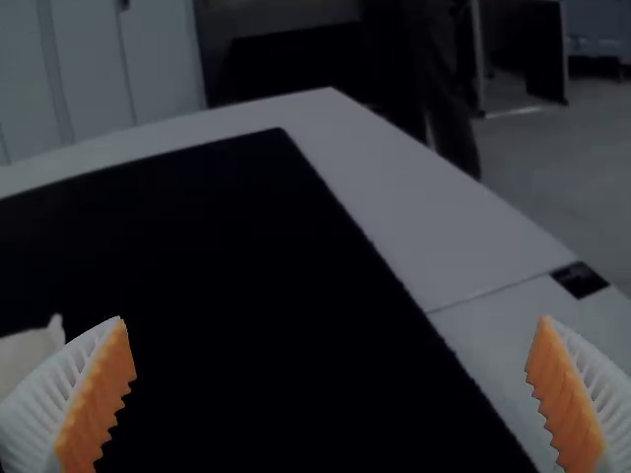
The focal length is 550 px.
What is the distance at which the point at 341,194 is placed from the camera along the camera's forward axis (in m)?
0.682

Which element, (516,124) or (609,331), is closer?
(609,331)

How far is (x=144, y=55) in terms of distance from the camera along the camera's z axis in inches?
122.35

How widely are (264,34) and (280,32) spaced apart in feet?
0.382

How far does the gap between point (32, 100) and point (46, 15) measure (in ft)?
1.932

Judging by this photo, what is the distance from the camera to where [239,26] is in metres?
3.692

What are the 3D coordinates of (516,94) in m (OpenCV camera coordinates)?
(1.432, -1.131, 3.670)

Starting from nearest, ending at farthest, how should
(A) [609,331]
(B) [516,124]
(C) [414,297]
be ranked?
(A) [609,331] → (C) [414,297] → (B) [516,124]

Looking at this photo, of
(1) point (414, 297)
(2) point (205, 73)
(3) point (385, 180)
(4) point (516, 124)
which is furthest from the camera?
(2) point (205, 73)

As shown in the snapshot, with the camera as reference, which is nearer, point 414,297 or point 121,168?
point 414,297

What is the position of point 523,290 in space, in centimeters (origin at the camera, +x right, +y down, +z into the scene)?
(18.5, 4.0, 47.5)

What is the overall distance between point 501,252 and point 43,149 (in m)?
3.417

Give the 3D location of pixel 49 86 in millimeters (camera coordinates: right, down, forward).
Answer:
(-1779, -1047, 2982)

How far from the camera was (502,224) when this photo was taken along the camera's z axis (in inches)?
23.03

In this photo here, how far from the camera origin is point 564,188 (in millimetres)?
2328

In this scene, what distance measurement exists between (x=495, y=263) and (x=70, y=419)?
48.2 centimetres

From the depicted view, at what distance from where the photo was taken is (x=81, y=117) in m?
3.169

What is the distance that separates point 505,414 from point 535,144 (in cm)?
278.8

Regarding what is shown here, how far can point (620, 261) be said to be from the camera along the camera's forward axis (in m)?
1.774

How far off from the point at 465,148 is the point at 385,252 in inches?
63.63

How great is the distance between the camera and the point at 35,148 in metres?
3.145

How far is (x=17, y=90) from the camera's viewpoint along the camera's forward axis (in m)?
2.909

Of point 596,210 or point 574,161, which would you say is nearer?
point 596,210
